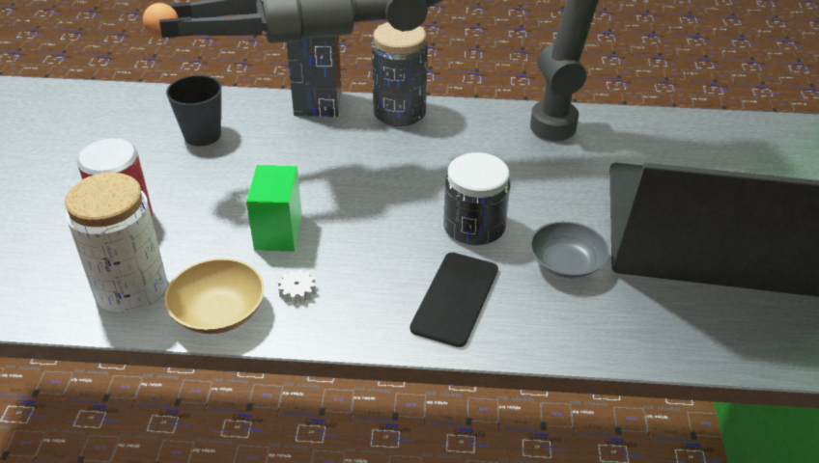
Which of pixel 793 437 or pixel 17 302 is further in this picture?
pixel 793 437

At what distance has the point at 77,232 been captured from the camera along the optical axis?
934 mm

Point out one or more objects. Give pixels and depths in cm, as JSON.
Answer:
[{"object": "laptop", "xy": [716, 227], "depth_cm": 96.9}]

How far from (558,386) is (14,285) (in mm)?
672

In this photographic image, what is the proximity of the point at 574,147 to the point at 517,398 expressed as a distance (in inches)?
29.93

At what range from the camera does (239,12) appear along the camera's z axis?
1.100m

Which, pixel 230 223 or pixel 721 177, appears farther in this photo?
pixel 230 223

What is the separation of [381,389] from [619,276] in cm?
91.0

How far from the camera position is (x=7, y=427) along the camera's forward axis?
1.789 metres

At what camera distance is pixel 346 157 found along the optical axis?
1.251 meters

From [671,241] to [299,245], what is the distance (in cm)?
46.4

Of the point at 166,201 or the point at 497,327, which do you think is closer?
the point at 497,327

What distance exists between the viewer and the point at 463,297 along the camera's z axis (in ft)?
3.386

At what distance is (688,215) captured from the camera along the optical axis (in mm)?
960

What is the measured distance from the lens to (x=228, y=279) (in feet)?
3.428

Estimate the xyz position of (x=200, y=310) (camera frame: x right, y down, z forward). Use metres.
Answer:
(-0.250, 0.094, 1.019)

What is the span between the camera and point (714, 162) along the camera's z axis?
1.250 metres

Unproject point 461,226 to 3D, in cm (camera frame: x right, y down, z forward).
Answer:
(6.6, -0.7, 109.0)
